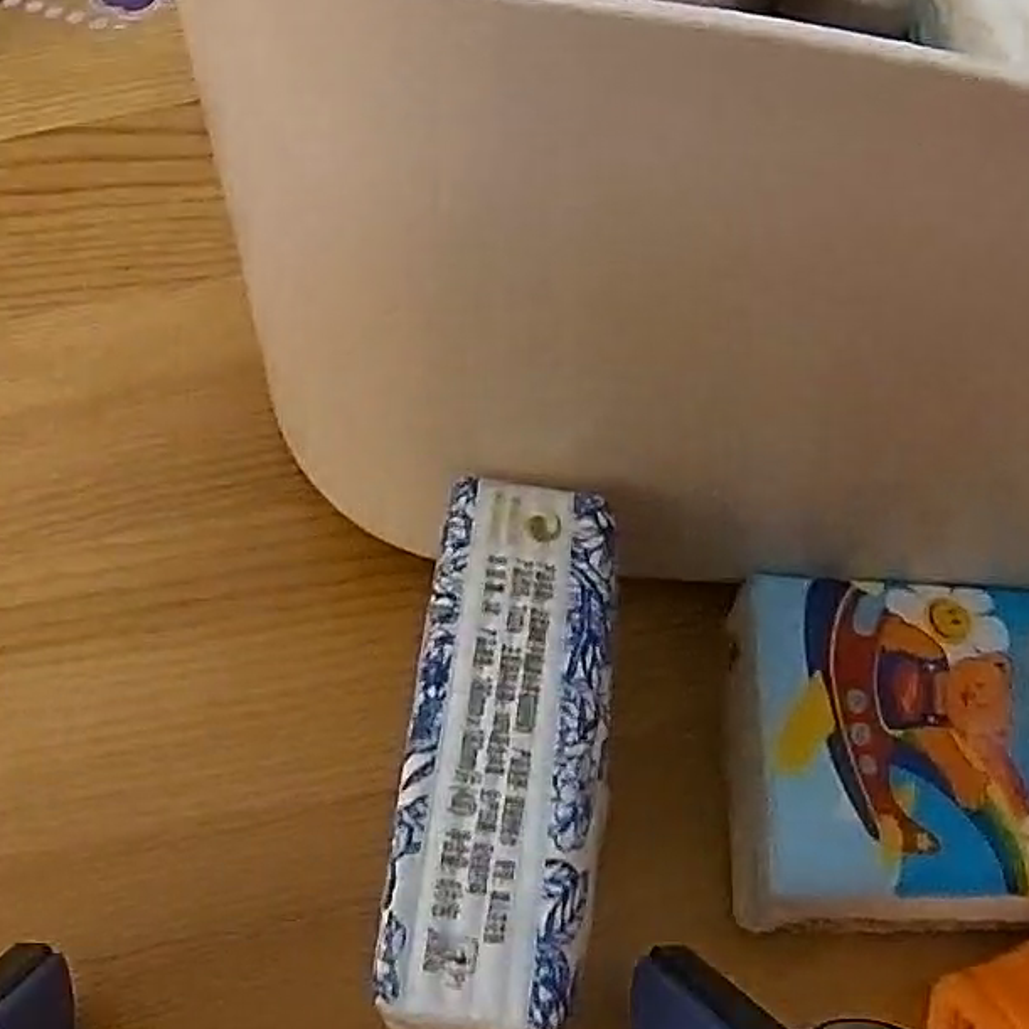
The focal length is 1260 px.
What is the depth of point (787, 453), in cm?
14.1
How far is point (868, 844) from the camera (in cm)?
15.3
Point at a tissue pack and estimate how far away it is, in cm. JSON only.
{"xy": [933, 755], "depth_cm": 15.7}
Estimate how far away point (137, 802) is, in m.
0.172
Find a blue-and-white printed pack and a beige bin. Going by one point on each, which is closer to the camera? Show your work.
Blue-and-white printed pack: at (504, 785), depth ~ 13.8 cm
Beige bin: at (831, 298), depth ~ 11.3 cm
Compare the depths: 11.3 < 13.8
Closer: beige bin
